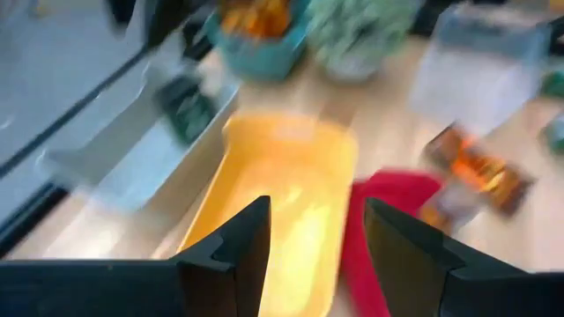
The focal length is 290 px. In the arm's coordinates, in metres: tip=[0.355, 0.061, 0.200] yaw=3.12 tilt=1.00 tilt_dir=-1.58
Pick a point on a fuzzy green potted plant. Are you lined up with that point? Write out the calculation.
Fuzzy green potted plant: at (357, 27)
Spot straight below the gripper: (298, 311)
Offset right in the picture: about 0.085 m
Offset up in the picture: about 0.325 m
Picture right, in the arm's axes = (cos(yaw), sin(yaw)) = (cos(3.12), sin(3.12)) = (-1.000, 0.022)
Picture up, in the arm's axes = (-sin(yaw), cos(yaw)) = (-0.022, -1.000)
Move = offset right * picture right + offset up * picture up = 0.085 * (-1.000, 0.022) + 0.325 * (-0.022, -1.000) = (-0.092, -0.323) m
Goal = tip + move = (0.355, 0.061) + (-0.092, -0.323) = (0.263, -0.262) m
Length of the move = sqrt((-0.092)^2 + (-0.323)^2) = 0.336 m
Lined up (within 0.02 m)? 0.336 >= 0.02, so no
